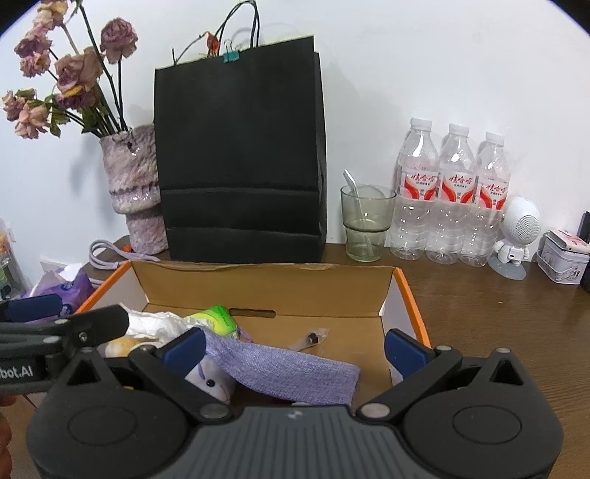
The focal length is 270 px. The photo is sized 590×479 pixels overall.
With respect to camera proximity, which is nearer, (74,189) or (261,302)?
(261,302)

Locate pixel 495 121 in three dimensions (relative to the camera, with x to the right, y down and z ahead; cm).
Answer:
(32.1, -23.3, 30.9)

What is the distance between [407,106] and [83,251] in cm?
94.2

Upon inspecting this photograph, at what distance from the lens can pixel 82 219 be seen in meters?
0.619

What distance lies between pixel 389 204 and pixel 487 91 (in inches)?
10.52

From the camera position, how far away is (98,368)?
2.51 inches

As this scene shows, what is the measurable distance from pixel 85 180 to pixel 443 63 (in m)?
0.837

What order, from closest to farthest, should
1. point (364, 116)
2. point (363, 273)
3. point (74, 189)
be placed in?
point (363, 273) → point (364, 116) → point (74, 189)

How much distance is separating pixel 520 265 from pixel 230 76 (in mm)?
555

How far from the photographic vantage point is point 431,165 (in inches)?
13.34

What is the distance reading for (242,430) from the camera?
1.91 inches

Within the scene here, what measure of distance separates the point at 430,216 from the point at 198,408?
408 mm

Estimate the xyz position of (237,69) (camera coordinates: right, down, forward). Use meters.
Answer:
(-0.076, -0.254, 0.283)

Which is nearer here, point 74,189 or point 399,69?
point 399,69

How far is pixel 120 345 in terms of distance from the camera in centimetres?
20.4

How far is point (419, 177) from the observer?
1.140 ft

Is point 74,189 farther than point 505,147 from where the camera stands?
Yes

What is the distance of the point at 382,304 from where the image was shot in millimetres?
296

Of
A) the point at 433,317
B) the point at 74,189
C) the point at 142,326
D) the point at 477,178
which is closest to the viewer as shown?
the point at 142,326

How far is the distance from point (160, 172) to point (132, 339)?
27.0 centimetres

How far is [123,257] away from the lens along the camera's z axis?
46.3 cm

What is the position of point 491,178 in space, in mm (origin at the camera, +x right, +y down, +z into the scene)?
(293, -130, 319)

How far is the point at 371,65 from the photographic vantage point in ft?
1.054
